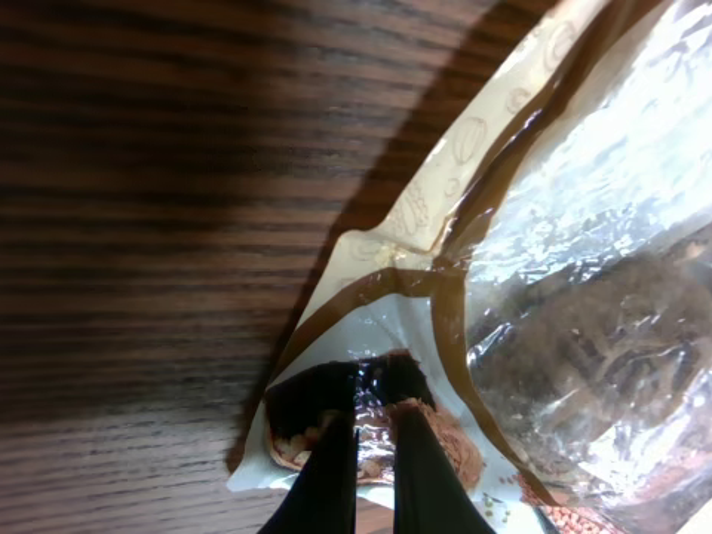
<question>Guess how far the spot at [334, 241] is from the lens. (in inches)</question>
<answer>I'd estimate 2.9 inches.</answer>
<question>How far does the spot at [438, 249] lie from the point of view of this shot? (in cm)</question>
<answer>7.9 centimetres.</answer>
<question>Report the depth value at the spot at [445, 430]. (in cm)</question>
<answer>Estimated at 9.9 centimetres.</answer>
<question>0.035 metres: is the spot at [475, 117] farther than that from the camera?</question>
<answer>yes</answer>
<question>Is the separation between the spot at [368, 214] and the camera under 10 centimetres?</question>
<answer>yes</answer>
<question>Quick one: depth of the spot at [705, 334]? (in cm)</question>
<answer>The camera is 11.2 centimetres from the spot at [705, 334].</answer>
